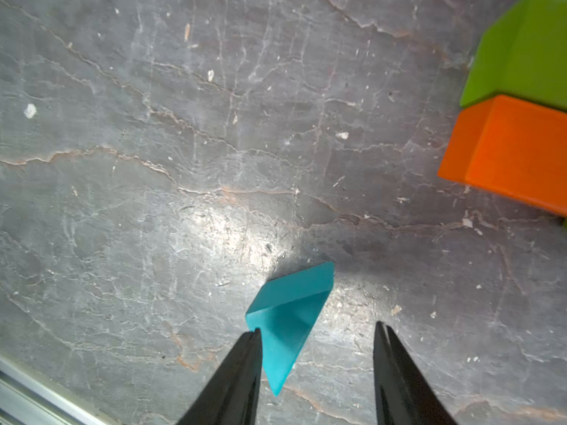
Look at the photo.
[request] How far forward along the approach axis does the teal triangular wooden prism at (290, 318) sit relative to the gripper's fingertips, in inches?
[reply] around 0.5 inches
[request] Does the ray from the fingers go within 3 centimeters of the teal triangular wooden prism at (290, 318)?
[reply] yes
